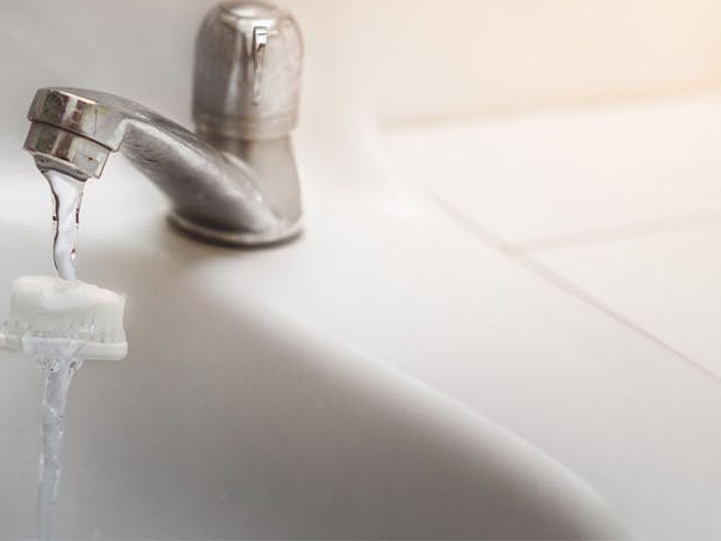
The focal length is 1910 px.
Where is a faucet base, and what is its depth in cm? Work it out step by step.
Pixel: (235, 235)
Endpoints: (170, 224), (299, 235)
Size in the image = sqrt((299 - 170)^2 + (235 - 224)^2) = 129 px
Real size: about 4.4 cm
Distance from the camera = focal length * real size / size in the image = 1910 * 4.4 / 129 = 65.1 cm
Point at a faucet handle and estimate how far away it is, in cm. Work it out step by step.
Pixel: (247, 71)
Endpoints: (242, 138), (253, 1)
Size in the image = sqrt((253 - 242)^2 + (138 - 1)^2) = 137 px
Real size: about 4.5 cm
Distance from the camera = focal length * real size / size in the image = 1910 * 4.5 / 137 = 62.7 cm
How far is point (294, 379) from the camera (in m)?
0.618
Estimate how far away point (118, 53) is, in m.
0.668
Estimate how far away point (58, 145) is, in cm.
54.8
